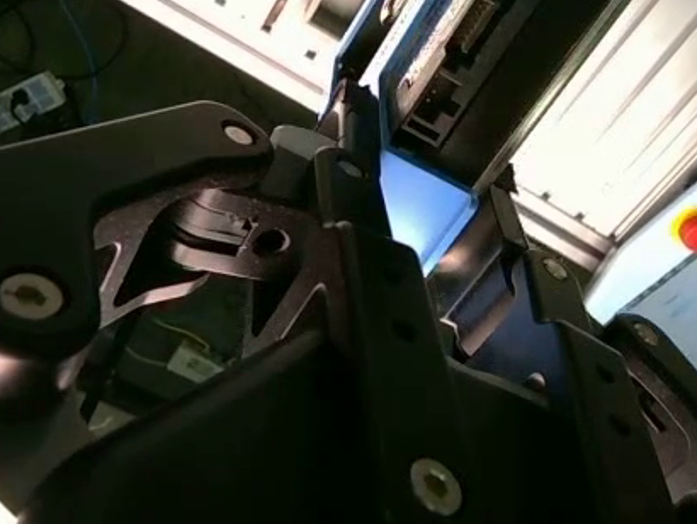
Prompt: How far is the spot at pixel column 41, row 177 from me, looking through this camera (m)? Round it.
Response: 0.08 m.

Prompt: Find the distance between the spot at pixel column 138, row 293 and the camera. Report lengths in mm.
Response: 104 mm.

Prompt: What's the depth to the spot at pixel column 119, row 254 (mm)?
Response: 94 mm.

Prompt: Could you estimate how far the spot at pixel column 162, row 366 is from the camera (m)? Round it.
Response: 1.78 m.

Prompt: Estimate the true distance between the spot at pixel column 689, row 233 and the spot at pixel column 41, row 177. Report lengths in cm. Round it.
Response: 56 cm.

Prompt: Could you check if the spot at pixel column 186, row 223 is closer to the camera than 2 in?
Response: Nope.

